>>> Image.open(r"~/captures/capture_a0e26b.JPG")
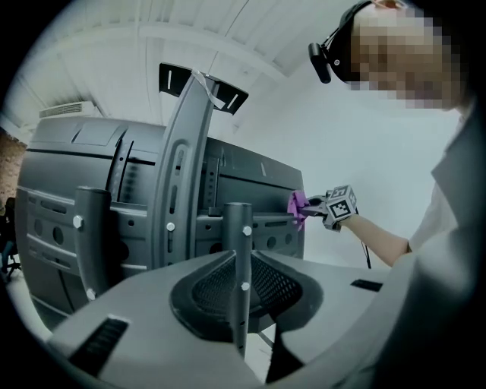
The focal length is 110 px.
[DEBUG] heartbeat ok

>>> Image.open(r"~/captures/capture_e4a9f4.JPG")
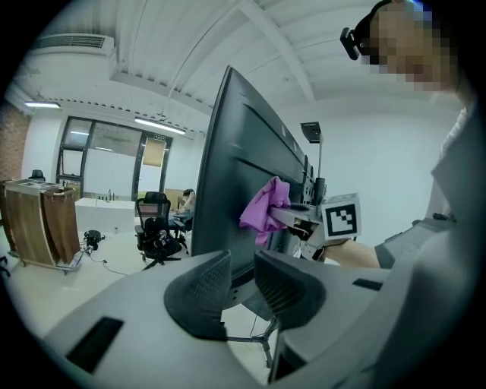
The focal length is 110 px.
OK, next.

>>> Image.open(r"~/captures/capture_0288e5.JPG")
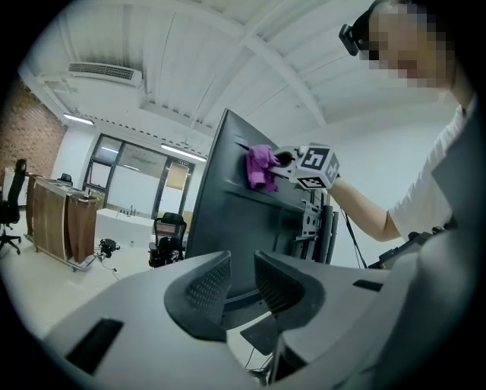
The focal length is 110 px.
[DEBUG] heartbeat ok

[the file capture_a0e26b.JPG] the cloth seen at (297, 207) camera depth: 38 centimetres
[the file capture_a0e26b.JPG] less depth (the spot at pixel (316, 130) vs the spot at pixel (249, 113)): the spot at pixel (316, 130)
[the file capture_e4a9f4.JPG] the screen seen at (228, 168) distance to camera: 28 centimetres
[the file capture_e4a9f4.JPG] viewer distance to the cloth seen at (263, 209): 27 centimetres
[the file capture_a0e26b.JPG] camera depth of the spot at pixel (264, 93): 128 centimetres
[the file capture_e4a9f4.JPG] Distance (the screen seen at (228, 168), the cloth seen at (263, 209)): 13 centimetres
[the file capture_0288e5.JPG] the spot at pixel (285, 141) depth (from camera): 231 centimetres
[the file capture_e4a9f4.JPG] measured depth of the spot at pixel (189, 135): 370 centimetres
